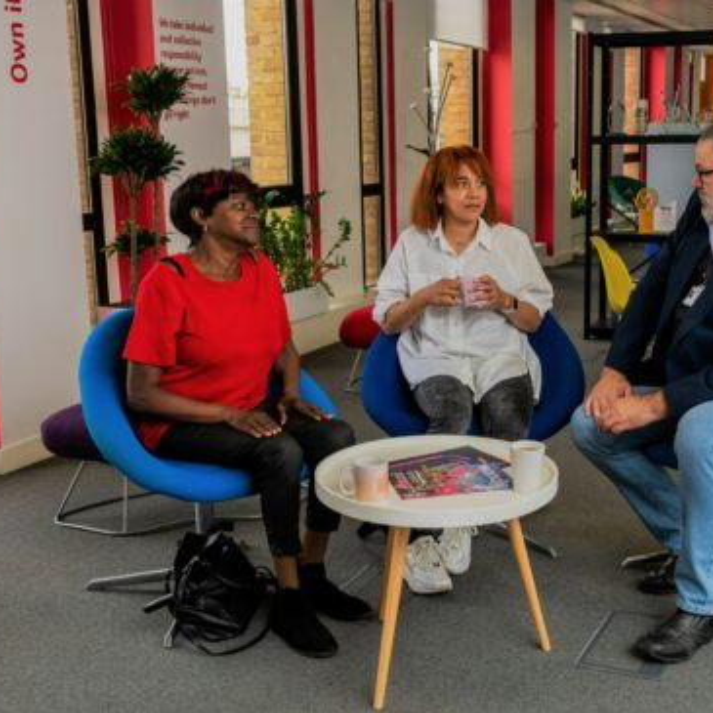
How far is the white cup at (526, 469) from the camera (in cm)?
285.4
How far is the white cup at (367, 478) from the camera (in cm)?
278.3
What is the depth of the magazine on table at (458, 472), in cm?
298.2
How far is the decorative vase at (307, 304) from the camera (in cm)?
691.8
